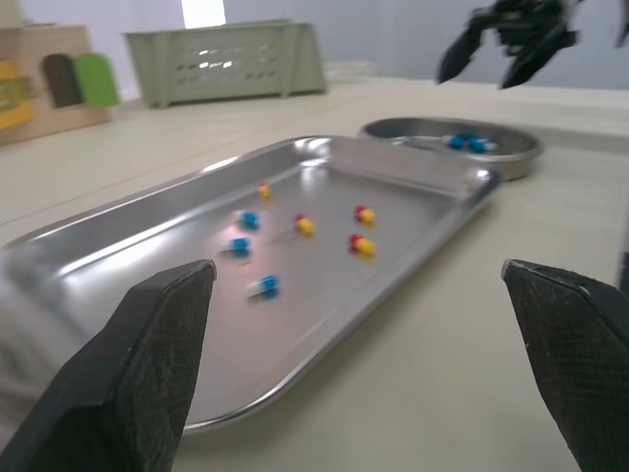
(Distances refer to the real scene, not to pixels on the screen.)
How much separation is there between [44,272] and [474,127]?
39.3 centimetres

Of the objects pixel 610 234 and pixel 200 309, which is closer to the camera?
pixel 200 309

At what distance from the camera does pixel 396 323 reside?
208 millimetres

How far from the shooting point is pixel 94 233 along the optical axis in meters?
0.273

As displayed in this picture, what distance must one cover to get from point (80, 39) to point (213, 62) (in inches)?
7.63

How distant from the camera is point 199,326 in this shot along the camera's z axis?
0.091 metres

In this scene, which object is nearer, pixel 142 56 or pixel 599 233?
pixel 599 233

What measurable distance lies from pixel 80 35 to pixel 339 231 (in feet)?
1.786

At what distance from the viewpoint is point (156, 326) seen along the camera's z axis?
6.9 centimetres

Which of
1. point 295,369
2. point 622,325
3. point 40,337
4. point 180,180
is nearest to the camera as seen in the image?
point 622,325

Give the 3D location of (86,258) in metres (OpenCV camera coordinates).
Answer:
(-0.147, 0.015, 0.273)

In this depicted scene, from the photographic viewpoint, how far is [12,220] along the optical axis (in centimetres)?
35.1

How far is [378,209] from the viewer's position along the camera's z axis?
0.321 metres

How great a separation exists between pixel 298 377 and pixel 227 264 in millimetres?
133

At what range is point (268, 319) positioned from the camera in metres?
0.213

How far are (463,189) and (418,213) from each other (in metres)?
0.047

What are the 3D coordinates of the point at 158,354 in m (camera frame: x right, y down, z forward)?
(-0.025, 0.019, 0.069)

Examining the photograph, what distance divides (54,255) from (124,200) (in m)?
0.055

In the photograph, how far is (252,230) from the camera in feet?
0.983

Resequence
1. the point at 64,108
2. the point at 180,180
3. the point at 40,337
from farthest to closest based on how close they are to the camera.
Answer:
the point at 64,108 > the point at 180,180 > the point at 40,337

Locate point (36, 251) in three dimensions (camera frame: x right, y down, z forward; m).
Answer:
(-0.165, 0.009, 0.252)

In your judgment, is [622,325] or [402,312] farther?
[402,312]

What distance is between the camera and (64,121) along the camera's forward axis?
622 mm
